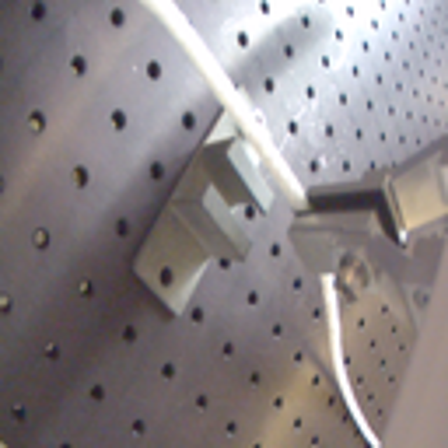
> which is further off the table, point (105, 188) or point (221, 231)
Point (221, 231) is higher.
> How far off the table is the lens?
It's 14.9 cm up.
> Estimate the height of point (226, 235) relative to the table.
Its height is 2.8 cm.
